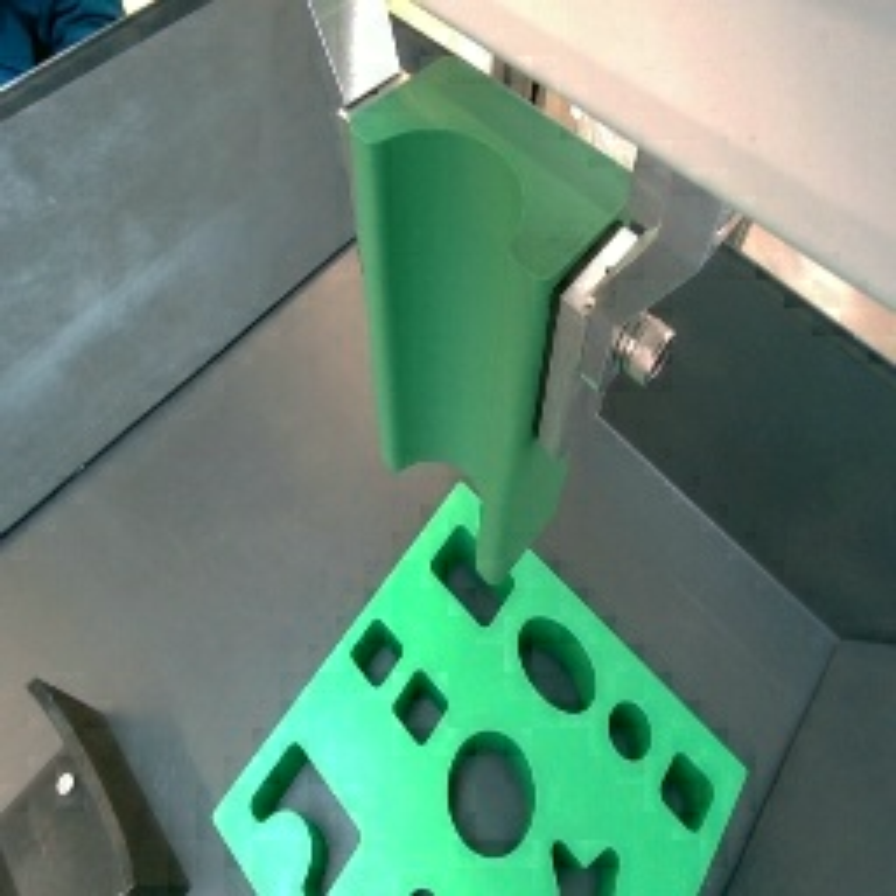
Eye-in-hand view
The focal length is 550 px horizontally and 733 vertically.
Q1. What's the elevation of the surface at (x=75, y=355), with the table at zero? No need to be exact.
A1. 2 in

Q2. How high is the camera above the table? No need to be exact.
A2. 16 in

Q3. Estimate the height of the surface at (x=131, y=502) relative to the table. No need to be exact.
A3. 0 in

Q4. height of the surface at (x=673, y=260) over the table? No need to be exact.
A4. 13 in

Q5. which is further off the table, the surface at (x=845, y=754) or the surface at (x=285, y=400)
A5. the surface at (x=845, y=754)

